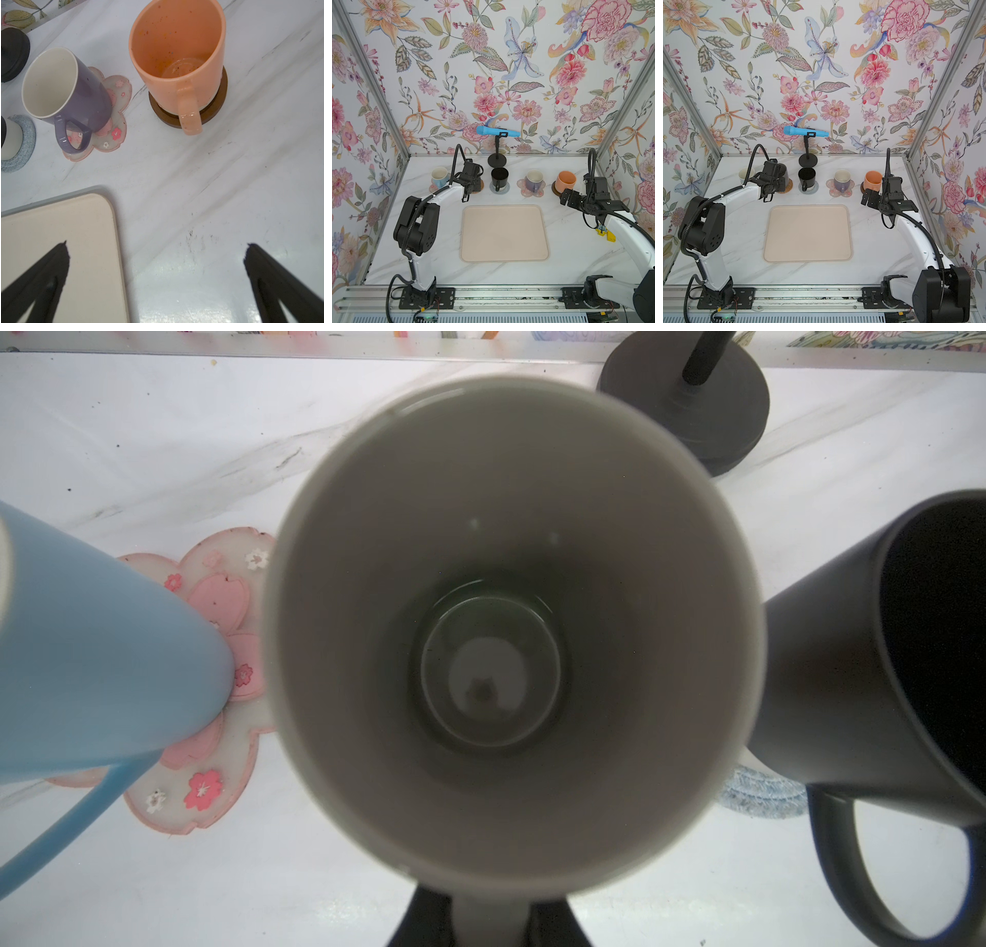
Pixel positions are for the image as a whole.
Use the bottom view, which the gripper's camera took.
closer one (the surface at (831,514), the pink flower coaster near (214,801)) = The pink flower coaster near (214,801)
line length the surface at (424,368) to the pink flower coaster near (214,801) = 28.3cm
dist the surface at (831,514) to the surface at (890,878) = 19.2cm
